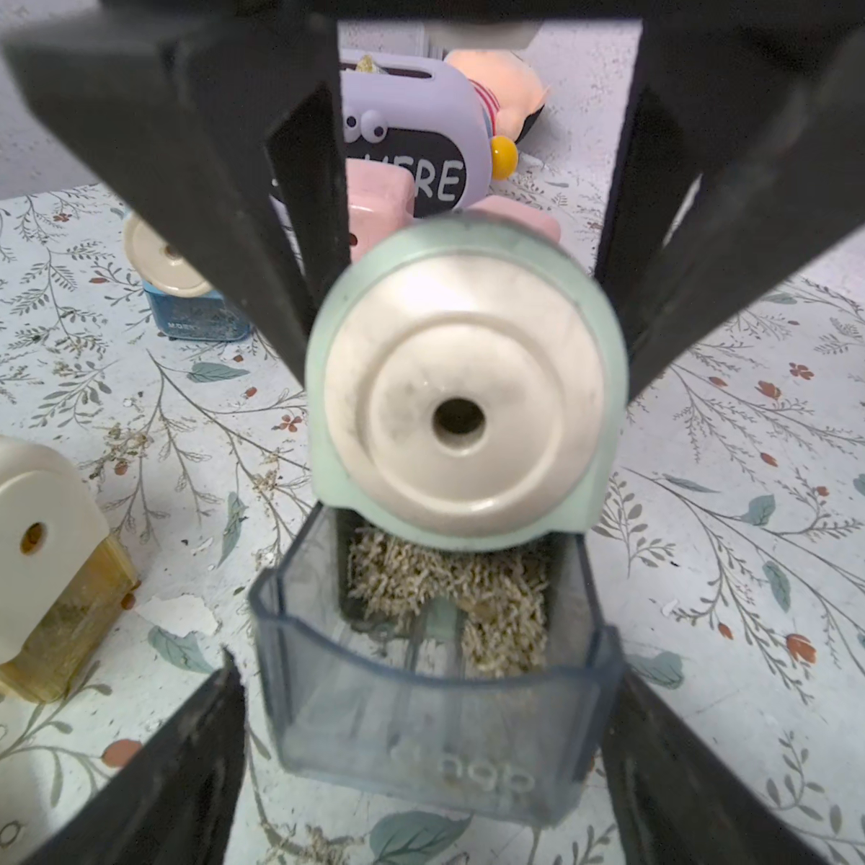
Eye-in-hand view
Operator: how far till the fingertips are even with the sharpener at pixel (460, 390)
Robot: 0.3 in
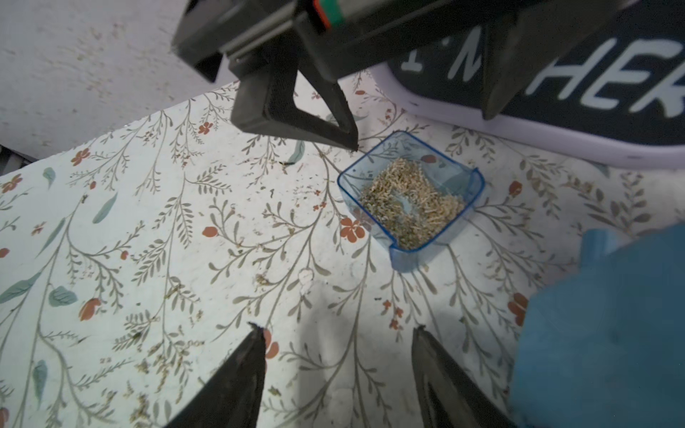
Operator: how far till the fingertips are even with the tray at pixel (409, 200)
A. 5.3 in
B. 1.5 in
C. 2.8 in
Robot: C
